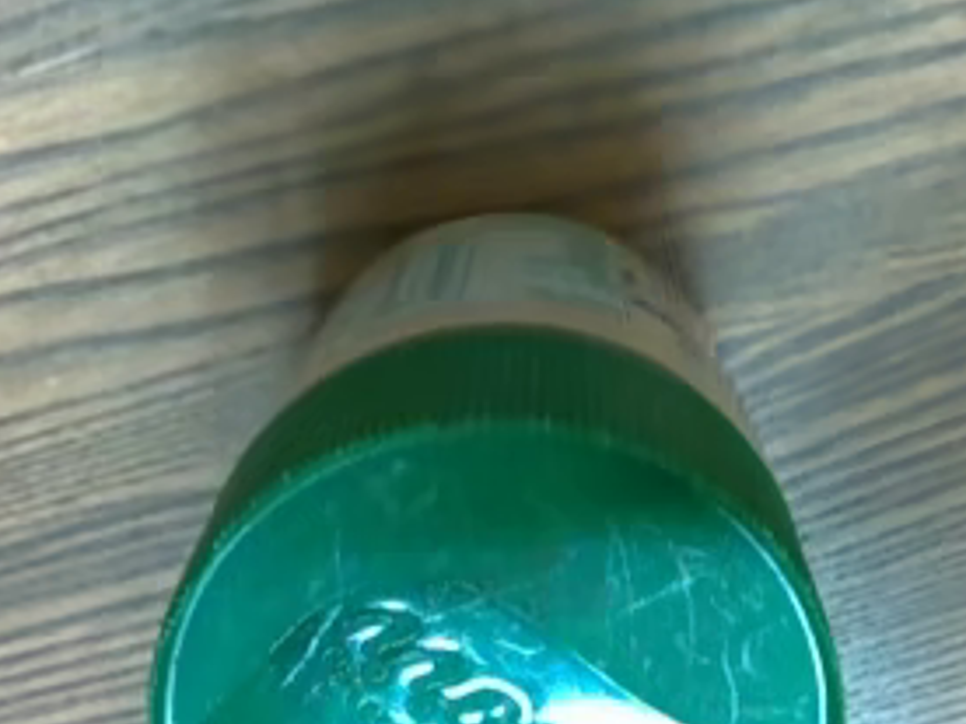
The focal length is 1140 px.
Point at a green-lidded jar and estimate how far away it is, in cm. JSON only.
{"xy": [498, 662], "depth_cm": 10.1}
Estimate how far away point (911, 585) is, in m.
0.196
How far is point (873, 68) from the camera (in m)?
0.174
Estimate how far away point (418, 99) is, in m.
0.175
